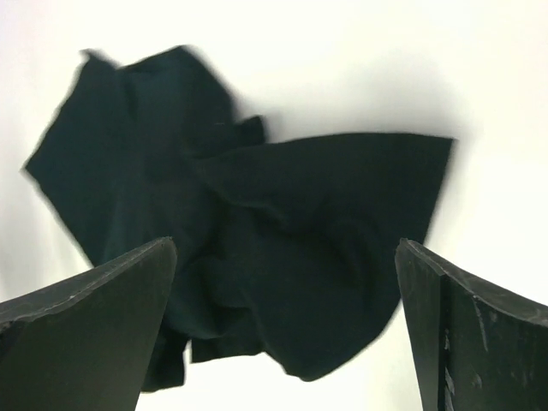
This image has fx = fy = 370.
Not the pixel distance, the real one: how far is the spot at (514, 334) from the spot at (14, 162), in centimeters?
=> Looks like 55.3 centimetres.
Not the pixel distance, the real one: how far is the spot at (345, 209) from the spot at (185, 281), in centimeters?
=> Looks like 14.7 centimetres.
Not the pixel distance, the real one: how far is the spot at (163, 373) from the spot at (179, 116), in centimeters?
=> Looks like 23.3 centimetres.
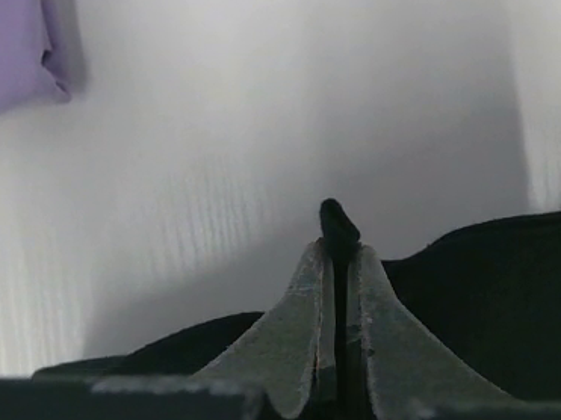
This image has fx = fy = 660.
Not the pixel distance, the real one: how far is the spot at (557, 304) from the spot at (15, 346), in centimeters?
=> Looks like 23.0 centimetres.
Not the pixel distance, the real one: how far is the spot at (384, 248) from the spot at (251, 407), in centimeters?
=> Looks like 24.5 centimetres.
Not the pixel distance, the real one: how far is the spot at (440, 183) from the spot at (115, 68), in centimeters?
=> Looks like 14.6 centimetres.
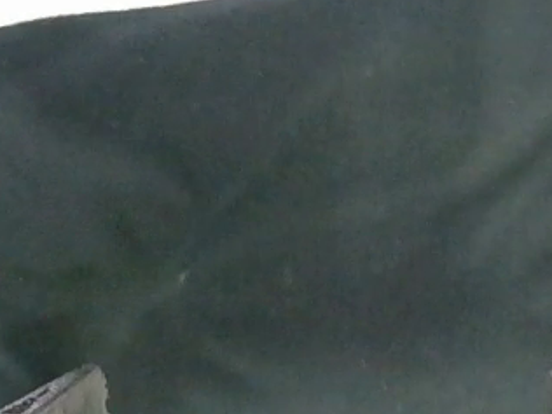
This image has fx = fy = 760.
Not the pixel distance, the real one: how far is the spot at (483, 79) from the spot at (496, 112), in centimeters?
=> Looks like 1.0 centimetres.
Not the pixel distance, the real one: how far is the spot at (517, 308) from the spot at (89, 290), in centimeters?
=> Looks like 12.0 centimetres.
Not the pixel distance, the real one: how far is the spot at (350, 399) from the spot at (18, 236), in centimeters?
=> Looks like 9.7 centimetres.
